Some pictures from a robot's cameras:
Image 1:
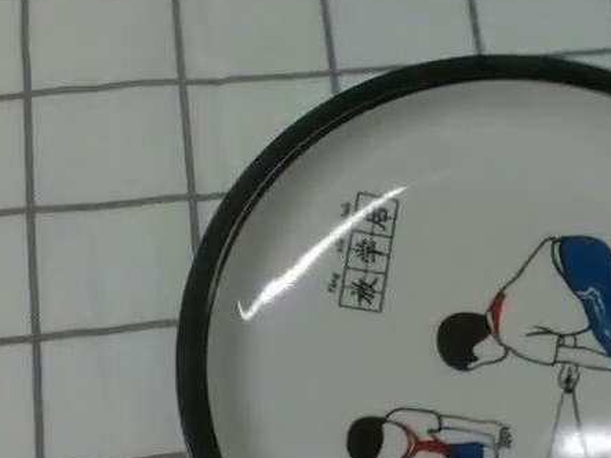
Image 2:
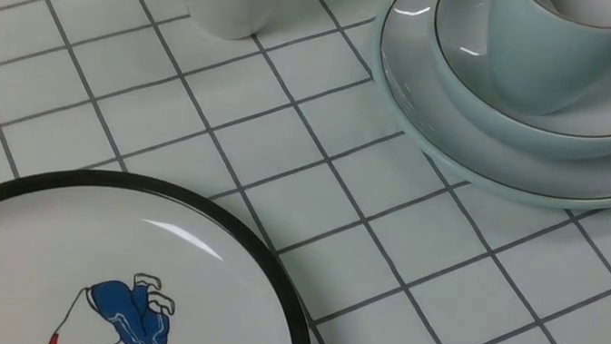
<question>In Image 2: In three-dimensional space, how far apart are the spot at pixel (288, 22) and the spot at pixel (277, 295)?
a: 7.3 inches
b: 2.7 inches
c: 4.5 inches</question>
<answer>a</answer>
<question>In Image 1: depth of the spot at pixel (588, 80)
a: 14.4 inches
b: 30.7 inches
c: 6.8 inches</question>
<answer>a</answer>
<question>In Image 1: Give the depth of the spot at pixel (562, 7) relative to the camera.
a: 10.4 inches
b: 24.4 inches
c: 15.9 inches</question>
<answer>c</answer>
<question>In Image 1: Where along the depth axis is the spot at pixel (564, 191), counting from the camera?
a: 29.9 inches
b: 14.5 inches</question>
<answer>b</answer>
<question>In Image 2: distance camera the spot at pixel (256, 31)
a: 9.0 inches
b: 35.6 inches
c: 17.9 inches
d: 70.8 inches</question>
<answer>c</answer>
